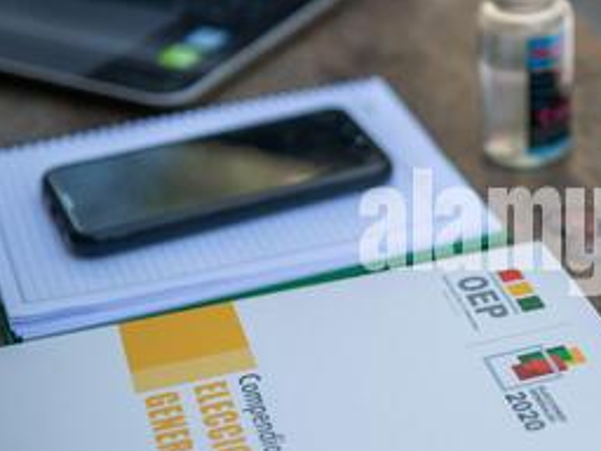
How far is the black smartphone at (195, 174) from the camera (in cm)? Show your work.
Edges: (52, 217), (376, 145)
True span parallel to the image plane ≈ 18.0 cm
Apparent span = √((376 - 52)² + (217 - 145)²) = 332 px
Focal length ≈ 1310 px
Distance from the camera = focal length · true span / apparent span = 1310 · 18.0 / 332 = 71.0 cm
